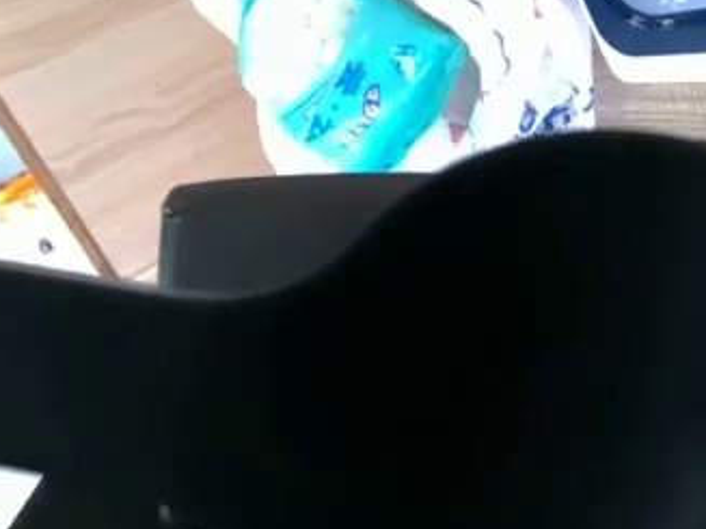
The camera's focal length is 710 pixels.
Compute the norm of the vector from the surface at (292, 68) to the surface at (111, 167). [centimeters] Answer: Roughly 32.7cm.
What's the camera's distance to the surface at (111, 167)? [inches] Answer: I'd say 27.9in.
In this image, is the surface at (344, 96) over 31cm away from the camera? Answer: yes
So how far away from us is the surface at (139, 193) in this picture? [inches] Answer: That's 28.6in.
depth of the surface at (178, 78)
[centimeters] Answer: Maybe 70.7cm.
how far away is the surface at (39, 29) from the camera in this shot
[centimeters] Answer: Around 64.9cm.
